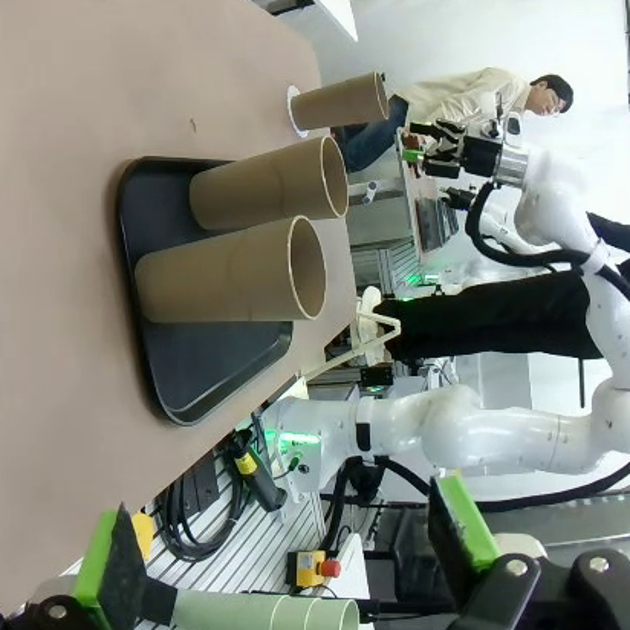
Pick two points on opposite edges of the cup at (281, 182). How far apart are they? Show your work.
Actual span ~ 16.3 cm
Endpoints: (190, 192), (345, 176)
Span in pixels = sqrt((345 - 190)**2 + (192 - 176)**2) = 156 px
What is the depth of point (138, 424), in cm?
46.1
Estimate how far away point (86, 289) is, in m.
0.417
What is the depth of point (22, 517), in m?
0.324
